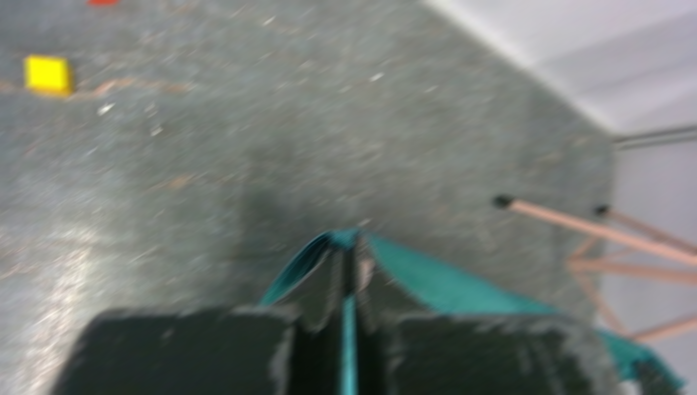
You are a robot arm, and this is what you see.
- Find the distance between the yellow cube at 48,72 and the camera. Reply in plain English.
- Approximately 30.8cm.
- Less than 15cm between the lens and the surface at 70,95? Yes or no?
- no
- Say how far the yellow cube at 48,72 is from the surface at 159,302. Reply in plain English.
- Straight line: 23.4cm.
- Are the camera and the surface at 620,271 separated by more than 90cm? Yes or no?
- no
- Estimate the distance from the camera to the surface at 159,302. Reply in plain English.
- That's 36.4cm.
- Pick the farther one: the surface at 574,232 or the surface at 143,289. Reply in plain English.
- Farther: the surface at 574,232
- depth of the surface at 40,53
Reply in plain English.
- It's roughly 32.5cm from the lens.
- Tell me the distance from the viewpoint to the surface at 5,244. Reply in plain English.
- That's 30.9cm.
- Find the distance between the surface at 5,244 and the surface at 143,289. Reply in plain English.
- That's roughly 11.6cm.
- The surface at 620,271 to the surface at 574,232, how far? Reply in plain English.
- About 14.6cm apart.
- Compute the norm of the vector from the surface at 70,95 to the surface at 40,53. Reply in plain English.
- Looks like 4.2cm.
